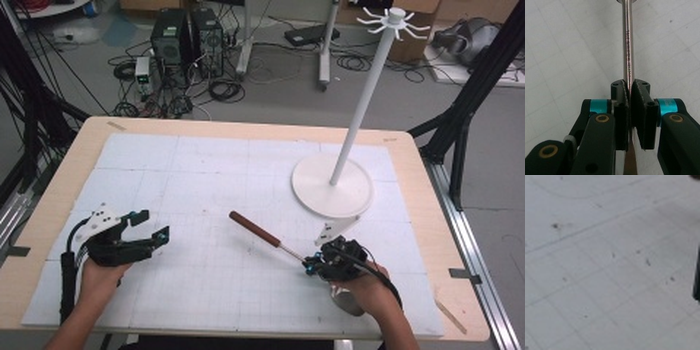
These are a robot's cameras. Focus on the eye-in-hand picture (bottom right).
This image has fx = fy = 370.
I'd like to know which is nearer the camera: the spot at 676,179 or the spot at 659,295.
spot at 659,295
what's the real distance the spot at 555,304 to the spot at 676,179
[m]
0.176
Less than 0.5 metres between the lens and the spot at 678,342? Return a boolean.
True
For the spot at 602,251 and the spot at 553,306, which is farther from the camera?
spot at 602,251
